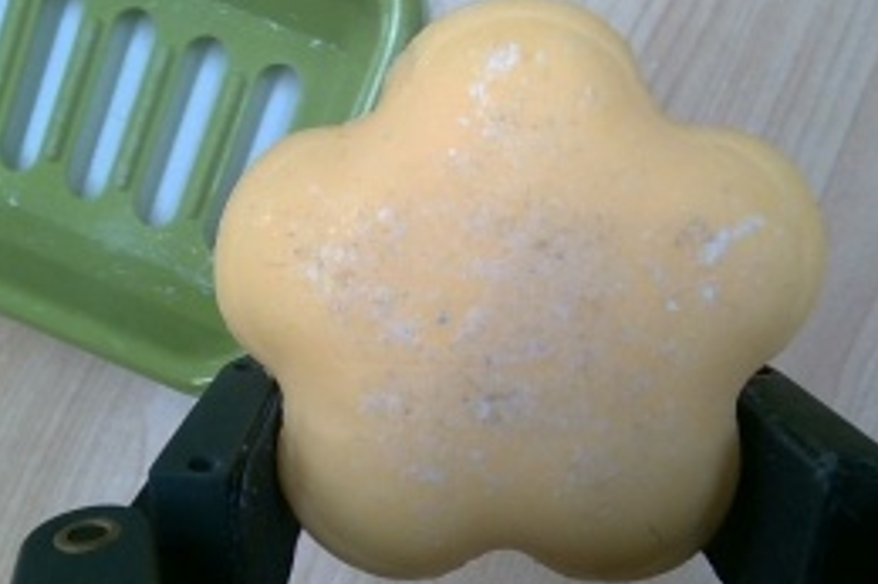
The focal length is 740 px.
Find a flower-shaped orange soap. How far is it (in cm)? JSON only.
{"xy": [521, 261], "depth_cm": 6.4}
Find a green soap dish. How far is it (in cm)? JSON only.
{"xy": [8, 133], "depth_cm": 16.3}
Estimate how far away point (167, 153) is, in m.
0.161
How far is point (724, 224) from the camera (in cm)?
6.4
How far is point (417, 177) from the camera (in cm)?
6.4
